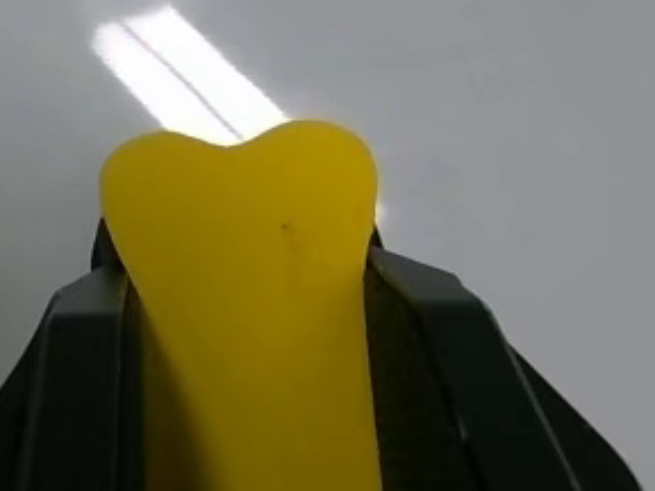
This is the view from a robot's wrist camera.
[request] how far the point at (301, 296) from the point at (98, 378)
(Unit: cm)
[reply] 2.9 cm
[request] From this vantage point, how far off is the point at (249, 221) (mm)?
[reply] 98 mm
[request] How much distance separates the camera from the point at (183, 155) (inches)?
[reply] 3.9 in
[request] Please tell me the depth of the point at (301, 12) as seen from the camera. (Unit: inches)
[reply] 6.4 in
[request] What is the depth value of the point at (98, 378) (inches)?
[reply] 2.8 in
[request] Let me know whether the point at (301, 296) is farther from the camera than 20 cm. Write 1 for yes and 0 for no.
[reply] 0
